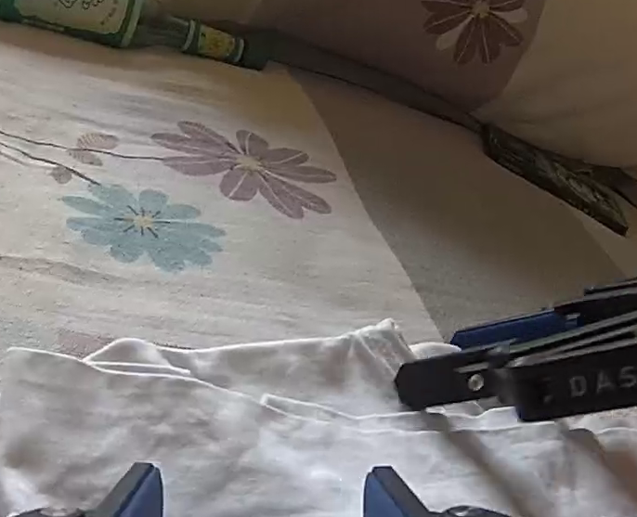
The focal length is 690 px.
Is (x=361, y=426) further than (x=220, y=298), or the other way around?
(x=220, y=298)

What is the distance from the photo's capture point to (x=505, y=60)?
2.036 ft

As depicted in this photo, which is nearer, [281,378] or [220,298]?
[281,378]

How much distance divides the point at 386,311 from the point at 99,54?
0.291 m

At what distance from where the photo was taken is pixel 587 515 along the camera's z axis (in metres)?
0.232

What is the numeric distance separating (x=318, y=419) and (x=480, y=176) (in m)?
0.373

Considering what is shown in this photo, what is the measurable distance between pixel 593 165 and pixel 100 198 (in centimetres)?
57.7

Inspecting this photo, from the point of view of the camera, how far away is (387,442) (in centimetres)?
23.4

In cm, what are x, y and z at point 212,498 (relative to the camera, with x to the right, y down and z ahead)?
(-2.8, 6.5, 17.8)

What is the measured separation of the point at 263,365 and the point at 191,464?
66 mm

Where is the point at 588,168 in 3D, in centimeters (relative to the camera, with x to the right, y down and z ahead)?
(29.4, -10.1, 71.2)

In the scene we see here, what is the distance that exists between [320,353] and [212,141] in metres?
0.189

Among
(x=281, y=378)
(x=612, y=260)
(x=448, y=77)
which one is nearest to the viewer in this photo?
(x=281, y=378)

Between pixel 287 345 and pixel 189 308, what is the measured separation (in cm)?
4.2

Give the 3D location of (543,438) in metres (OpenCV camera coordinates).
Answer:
(0.090, 0.069, 0.256)

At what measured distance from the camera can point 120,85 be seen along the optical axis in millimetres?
429

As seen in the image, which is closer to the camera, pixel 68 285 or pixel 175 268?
pixel 68 285

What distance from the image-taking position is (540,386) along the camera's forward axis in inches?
8.08

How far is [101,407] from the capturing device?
0.186 m

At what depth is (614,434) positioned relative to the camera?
0.935 feet

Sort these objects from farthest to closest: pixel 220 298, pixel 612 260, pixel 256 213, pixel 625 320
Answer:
1. pixel 612 260
2. pixel 256 213
3. pixel 220 298
4. pixel 625 320

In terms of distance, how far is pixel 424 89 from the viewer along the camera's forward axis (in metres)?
0.637

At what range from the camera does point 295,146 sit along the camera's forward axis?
17.90 inches
